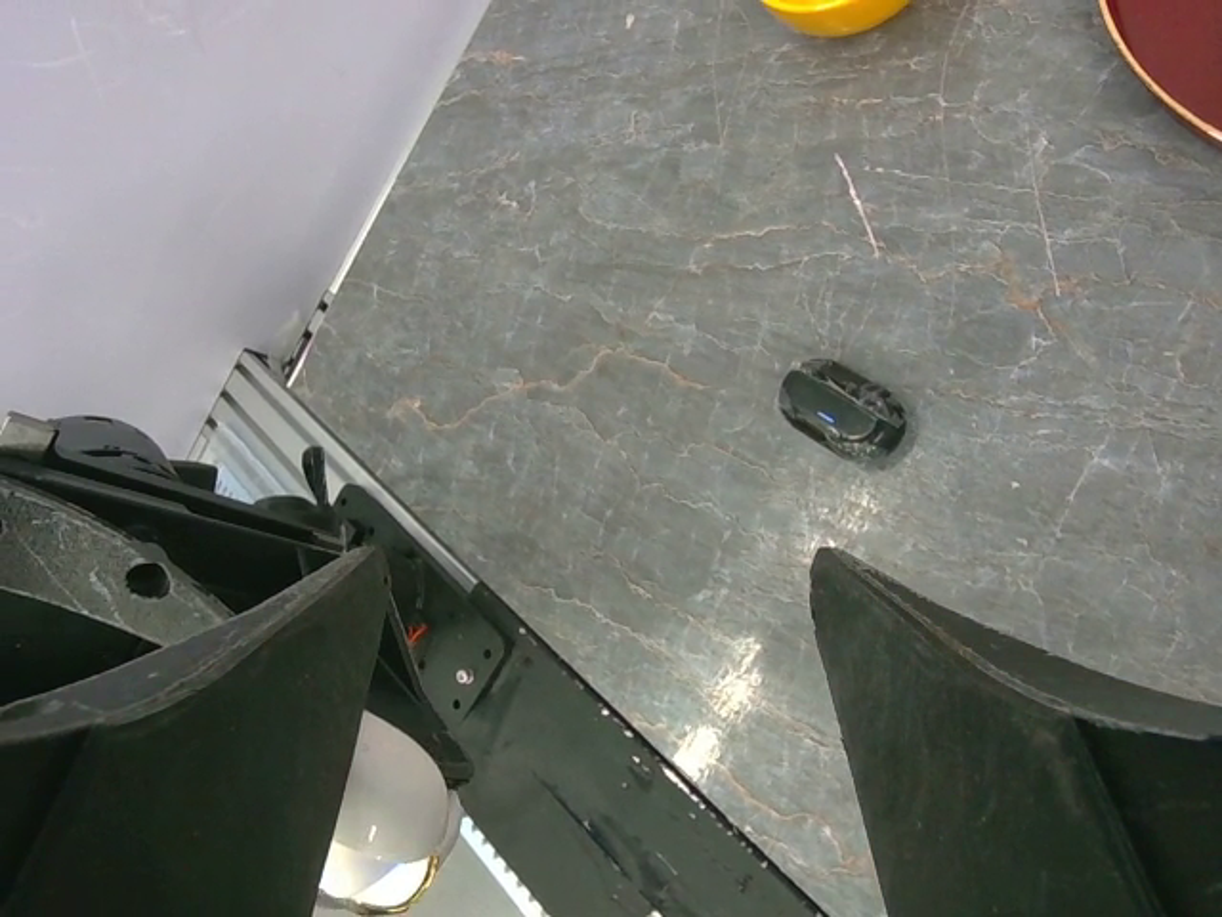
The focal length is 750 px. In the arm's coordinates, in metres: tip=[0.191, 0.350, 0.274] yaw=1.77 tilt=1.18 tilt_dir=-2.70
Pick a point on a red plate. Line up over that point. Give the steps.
Red plate: at (1169, 39)
Where the gripper would land: (878, 612)
Error right in the picture ≈ 0.156 m
Error up in the picture ≈ 0.250 m
Picture right, in the arm's axes = (cos(yaw), sin(yaw)) = (cos(1.77), sin(1.77)) = (-0.198, 0.980)
Picture up, in the arm's axes = (-sin(yaw), cos(yaw)) = (-0.980, -0.198)
Move = error right * picture right + error up * picture up = 0.156 * (-0.198, 0.980) + 0.250 * (-0.980, -0.198) = (-0.276, 0.103) m
New position = tip + move = (0.191, 0.350) + (-0.276, 0.103) = (-0.085, 0.453) m
Distance to move = sqrt((-0.276)^2 + 0.103^2) = 0.295 m
Lined up before the move (within 0.02 m)? 0.295 >= 0.02, so no
